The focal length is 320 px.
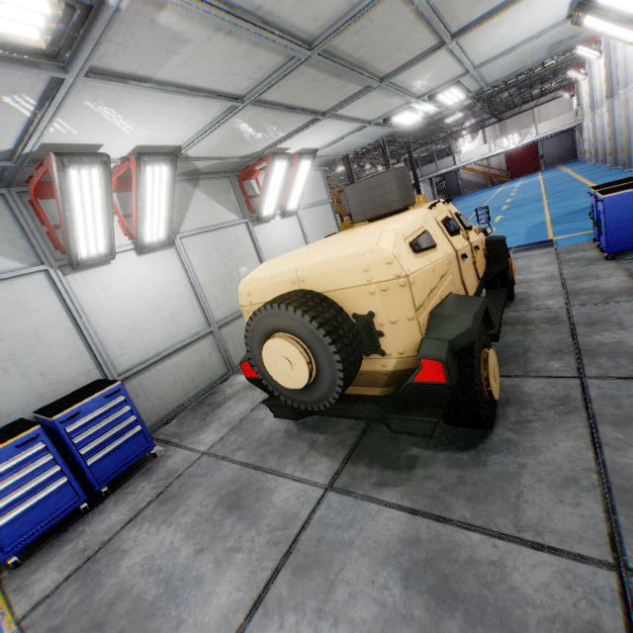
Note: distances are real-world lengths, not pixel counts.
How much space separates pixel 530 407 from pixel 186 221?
624 cm

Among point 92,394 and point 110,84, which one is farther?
point 92,394

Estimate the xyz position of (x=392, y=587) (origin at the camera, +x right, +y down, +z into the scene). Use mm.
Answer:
(488, 1746, 2043)

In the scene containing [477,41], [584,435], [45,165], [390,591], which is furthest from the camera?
[477,41]

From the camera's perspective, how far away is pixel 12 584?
122 inches

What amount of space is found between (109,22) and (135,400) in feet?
15.6

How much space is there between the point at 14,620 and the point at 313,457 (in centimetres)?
311

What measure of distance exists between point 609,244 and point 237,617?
7.77 meters

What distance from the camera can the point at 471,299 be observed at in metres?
2.99

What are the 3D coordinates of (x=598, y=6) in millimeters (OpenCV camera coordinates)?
(3572, -3923, 4004)

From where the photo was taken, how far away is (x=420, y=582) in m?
2.02

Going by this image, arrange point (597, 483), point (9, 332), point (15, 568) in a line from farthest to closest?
point (9, 332), point (15, 568), point (597, 483)

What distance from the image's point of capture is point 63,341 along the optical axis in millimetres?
4488

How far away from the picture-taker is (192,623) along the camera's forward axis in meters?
2.22

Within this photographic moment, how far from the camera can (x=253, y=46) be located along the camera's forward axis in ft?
10.0

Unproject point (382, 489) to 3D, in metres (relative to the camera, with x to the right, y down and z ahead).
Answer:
(0.58, 1.51, 2.77)

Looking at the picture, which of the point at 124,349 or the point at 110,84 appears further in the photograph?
the point at 124,349

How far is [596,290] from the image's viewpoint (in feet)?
16.4

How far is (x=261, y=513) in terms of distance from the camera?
9.63 ft

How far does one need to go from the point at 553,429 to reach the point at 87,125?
5.53 meters

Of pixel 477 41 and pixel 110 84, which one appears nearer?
pixel 110 84

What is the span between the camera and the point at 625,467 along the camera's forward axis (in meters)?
2.29

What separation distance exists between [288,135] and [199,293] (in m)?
3.48
